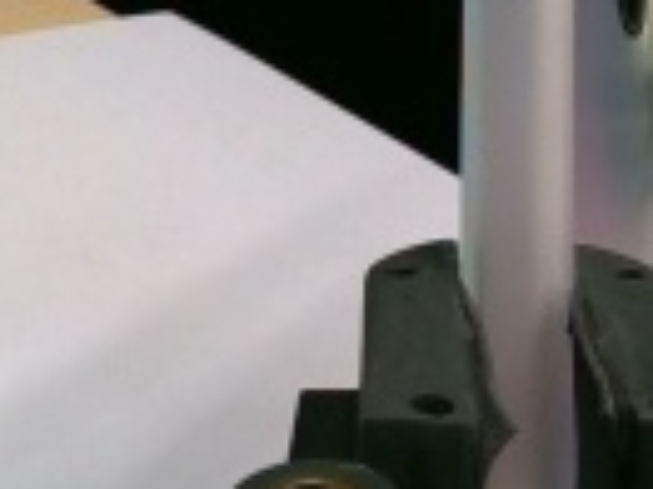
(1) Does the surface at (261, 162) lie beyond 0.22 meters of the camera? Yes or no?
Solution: yes
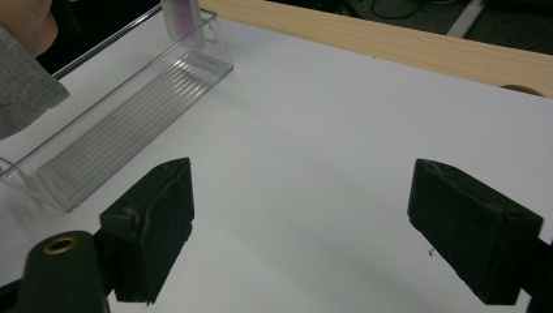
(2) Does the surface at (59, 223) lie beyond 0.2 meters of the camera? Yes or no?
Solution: yes
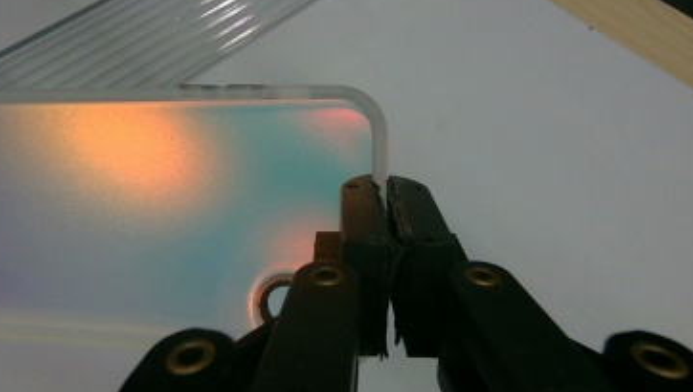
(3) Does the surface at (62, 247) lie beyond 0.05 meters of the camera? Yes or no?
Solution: yes
